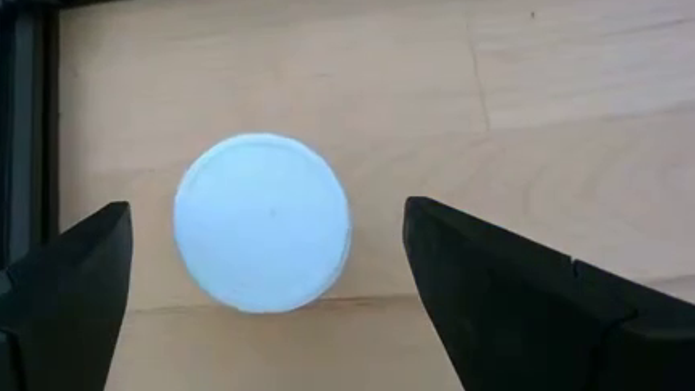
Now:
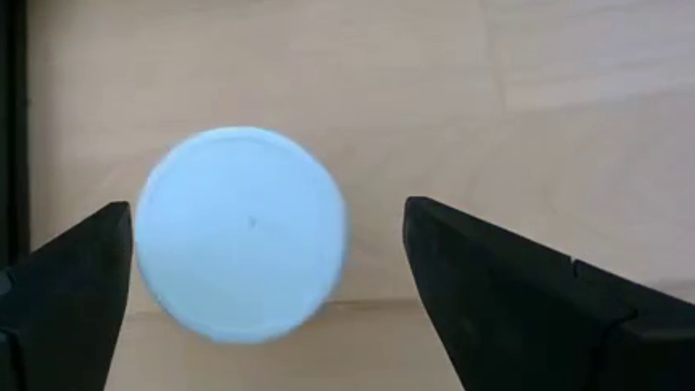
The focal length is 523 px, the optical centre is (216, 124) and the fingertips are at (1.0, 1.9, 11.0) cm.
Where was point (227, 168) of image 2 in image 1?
[252, 167]
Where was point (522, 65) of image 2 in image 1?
[505, 87]
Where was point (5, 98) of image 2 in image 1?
[41, 112]
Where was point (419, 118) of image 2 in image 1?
[415, 132]
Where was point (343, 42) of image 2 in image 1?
[347, 65]
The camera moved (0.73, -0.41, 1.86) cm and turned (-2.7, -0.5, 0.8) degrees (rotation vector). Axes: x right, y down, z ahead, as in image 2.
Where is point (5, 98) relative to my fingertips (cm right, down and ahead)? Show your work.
In image 1: (41, 112)
Lens distortion: small
Corrected for the turn = (41, 112) rotated by (2.7, 0.5, -0.8) degrees = (45, 90)
Parallax in x = 45 - 5 = 40 px
Pixels from centre = 45 - 216 = -171 px
Depth = (focal length × move right - pixels from centre × move ahead) / parallax = (523 × 0.73 - (-171) × 1.86) / 40 = (381.79 - (-318.06)) / 40 = 699.85 / 40 = 17.5 cm
Right of the camera = (x - centre x) × depth / focal length = (5 - 216) × 17.5 / 523 = -7.1 cm
Down from the camera = (y - centre y) × depth / focal length = (98 - 124) × 17.5 / 523 = -0.9 cm
Offset = (right, down, depth) - fingertips = (-7.1, -0.9, 17.5) - (1.0, 1.9, 11.0) = (-8.1, -2.8, 6.5) cm
If I closed now, would that point be between the fingertips? no
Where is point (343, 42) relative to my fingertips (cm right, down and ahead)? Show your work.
In image 1: (347, 65)
Lens distortion: small
Corrected for the turn = (347, 65) rotated by (2.7, 0.5, -0.8) degrees = (352, 38)
Parallax in x = 352 - 343 = 9 px, too small to triangulate
Depth ≈ 16.3 cm
Right of the camera = (x - centre x) × depth / focal length = (343 - 216) × 16.3 / 523 = 4.0 cm
Down from the camera = (y - centre y) × depth / focal length = (42 - 124) × 16.3 / 523 = -2.6 cm
Offset = (right, down, depth) - fingertips = (4.0, -2.6, 16.3) - (1.0, 1.9, 11.0) = (3.0, -4.5, 5.3) cm
If I closed now, would that point be between the fingertips? no
